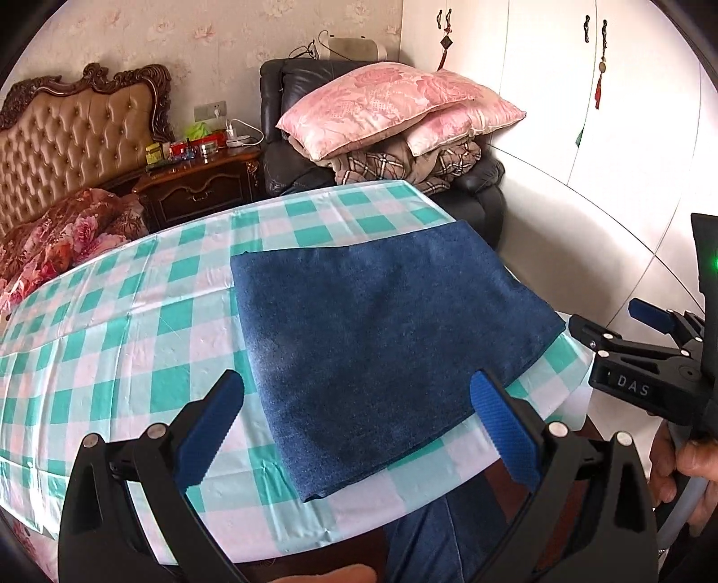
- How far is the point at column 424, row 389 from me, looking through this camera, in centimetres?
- 22 cm
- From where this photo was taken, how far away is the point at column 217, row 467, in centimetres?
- 19 cm
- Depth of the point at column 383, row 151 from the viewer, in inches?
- 32 in
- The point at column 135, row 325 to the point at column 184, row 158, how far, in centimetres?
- 105 cm
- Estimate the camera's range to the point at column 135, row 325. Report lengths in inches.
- 12 in
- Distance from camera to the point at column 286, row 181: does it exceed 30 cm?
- yes
